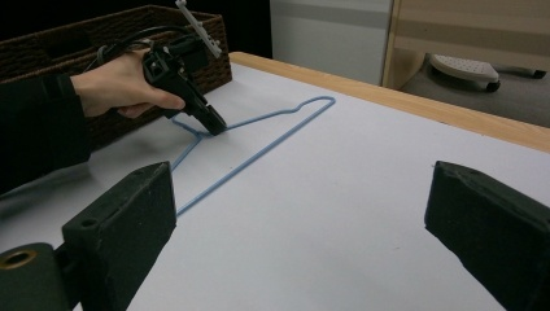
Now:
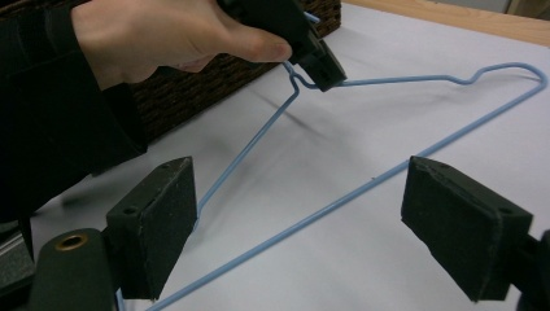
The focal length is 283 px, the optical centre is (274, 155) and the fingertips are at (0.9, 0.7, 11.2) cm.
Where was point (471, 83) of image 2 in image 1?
[296, 111]
